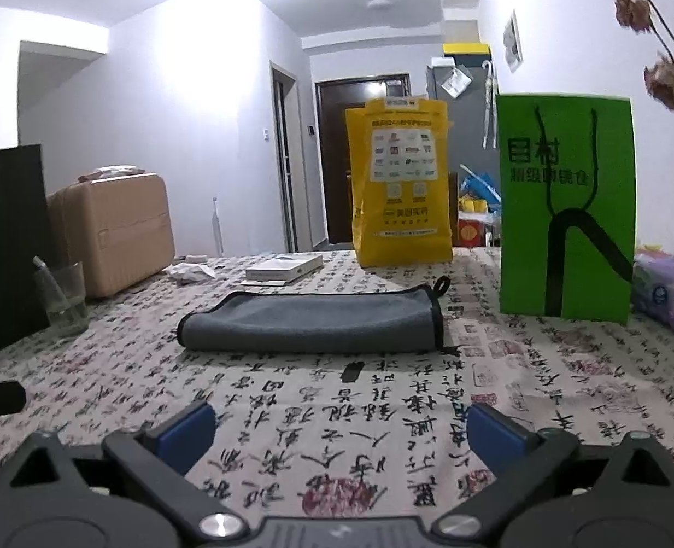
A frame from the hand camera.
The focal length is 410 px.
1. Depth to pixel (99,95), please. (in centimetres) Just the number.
306.5
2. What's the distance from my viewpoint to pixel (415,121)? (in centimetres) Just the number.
66.9
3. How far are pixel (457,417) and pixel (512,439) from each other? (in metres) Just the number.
0.199
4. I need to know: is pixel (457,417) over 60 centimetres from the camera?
no
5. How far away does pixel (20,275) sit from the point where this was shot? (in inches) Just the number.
20.6
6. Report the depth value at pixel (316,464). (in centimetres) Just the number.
24.4
